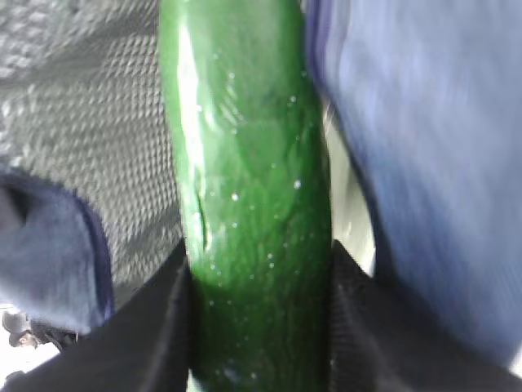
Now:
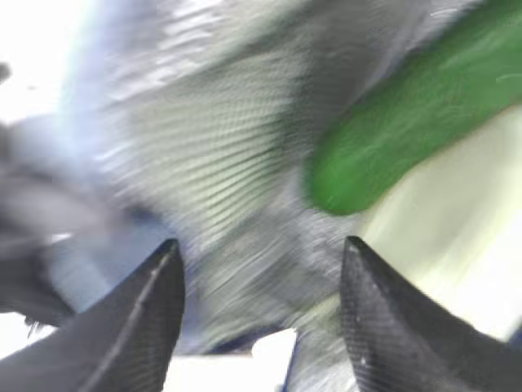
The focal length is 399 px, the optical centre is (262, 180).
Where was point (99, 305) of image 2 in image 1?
on the gripper
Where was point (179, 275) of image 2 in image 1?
on the gripper
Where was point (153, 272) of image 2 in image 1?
on the gripper
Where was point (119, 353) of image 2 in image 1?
on the gripper
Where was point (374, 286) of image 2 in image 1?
on the gripper
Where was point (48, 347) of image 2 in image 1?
on the gripper
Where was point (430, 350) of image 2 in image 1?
on the gripper
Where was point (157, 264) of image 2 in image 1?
on the gripper
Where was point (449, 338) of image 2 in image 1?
on the gripper
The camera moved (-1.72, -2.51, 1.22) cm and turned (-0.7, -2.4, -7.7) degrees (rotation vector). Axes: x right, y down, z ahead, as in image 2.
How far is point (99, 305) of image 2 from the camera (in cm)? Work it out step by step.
Same point in image 1: it moves with the camera, so can't triangulate
Estimated depth ≈ 8.3 cm
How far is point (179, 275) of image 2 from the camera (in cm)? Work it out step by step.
Same point in image 1: it moves with the camera, so can't triangulate
Estimated depth ≈ 11.1 cm
